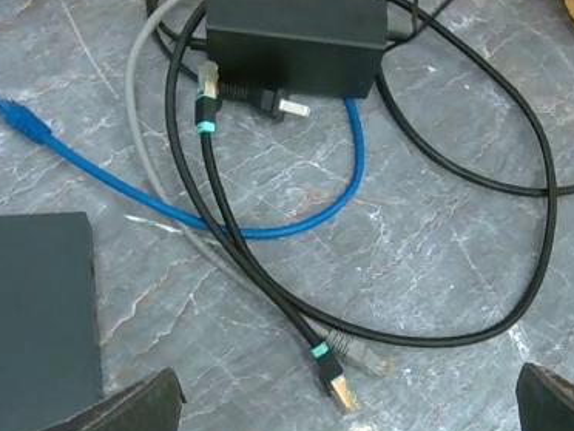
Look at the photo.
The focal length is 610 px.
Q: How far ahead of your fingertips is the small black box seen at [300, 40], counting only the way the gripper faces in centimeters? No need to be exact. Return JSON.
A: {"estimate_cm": 26}
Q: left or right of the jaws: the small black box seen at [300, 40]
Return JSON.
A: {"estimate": "left"}
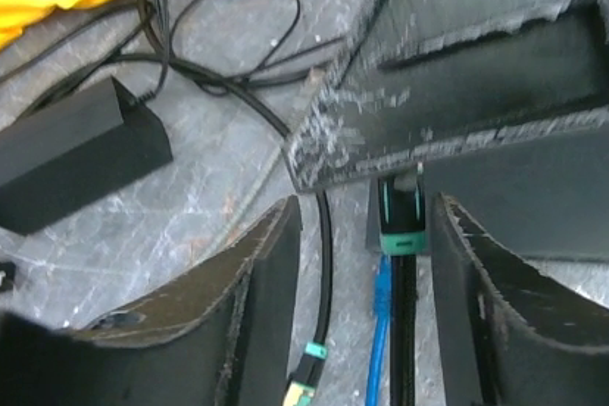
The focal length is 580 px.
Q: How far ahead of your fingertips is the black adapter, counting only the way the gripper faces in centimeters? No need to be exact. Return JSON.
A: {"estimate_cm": 12}
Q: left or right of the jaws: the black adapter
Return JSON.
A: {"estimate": "left"}
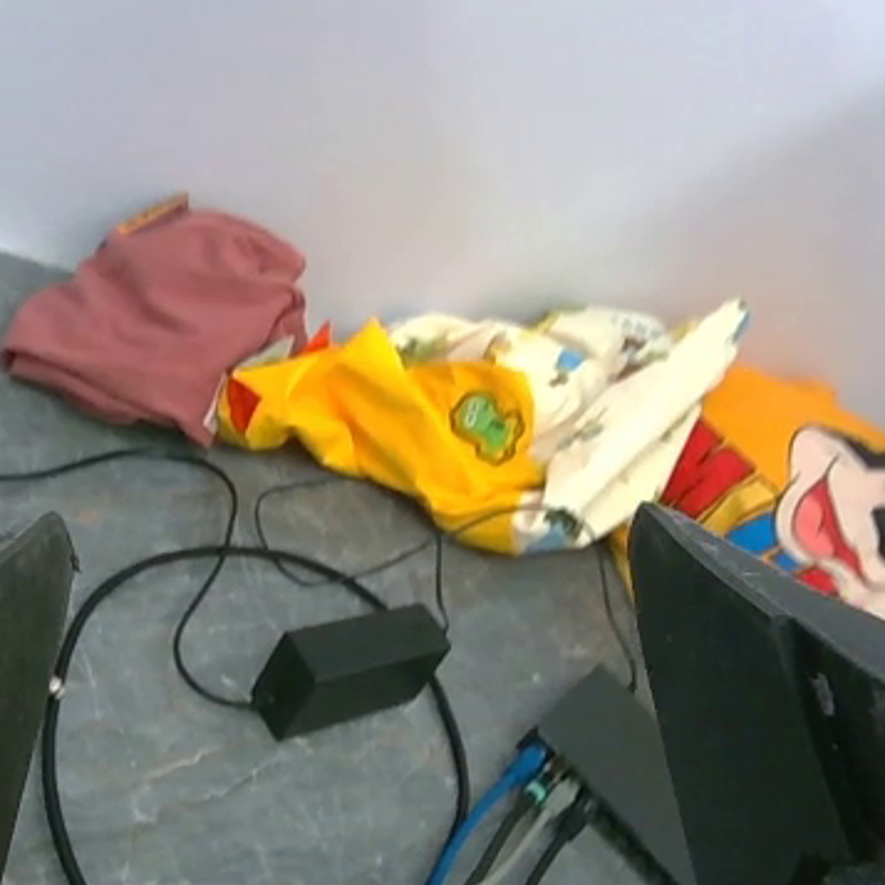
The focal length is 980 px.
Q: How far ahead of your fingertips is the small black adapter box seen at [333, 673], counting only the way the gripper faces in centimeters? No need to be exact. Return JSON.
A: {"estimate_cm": 15}
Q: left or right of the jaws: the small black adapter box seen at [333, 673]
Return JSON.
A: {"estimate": "left"}
